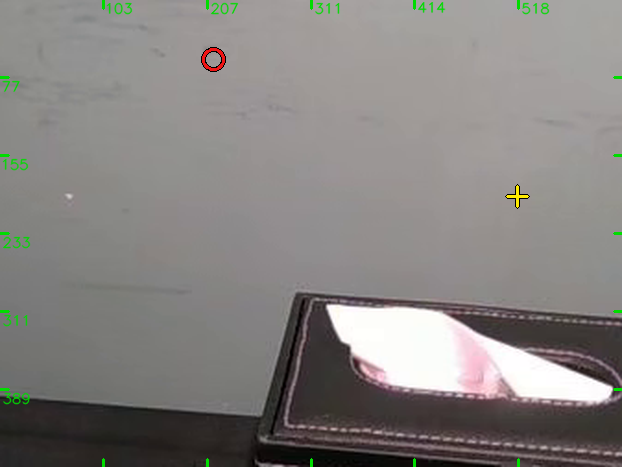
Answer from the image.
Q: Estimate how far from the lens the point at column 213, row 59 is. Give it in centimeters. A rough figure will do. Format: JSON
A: {"answer_cm": 61}
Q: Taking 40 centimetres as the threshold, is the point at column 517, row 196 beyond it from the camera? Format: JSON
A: {"answer": true}
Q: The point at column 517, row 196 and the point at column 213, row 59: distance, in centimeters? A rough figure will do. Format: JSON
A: {"answer_cm": 28}
